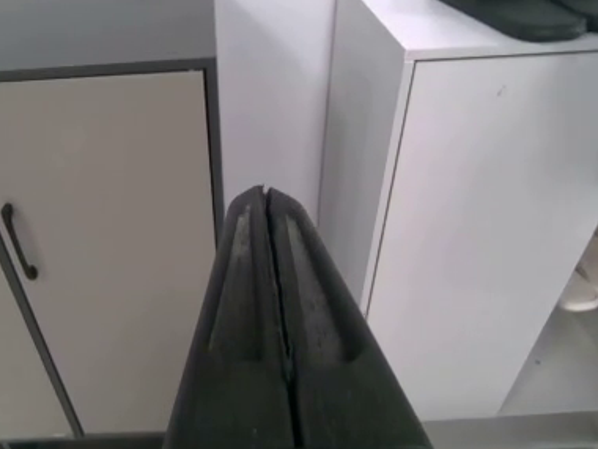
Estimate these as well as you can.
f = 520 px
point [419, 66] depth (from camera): 47.3cm
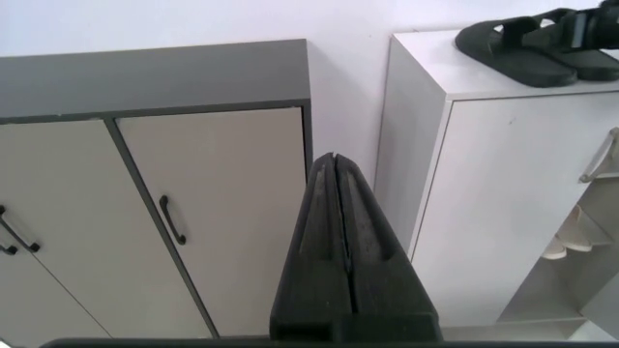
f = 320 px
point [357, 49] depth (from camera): 60.9cm
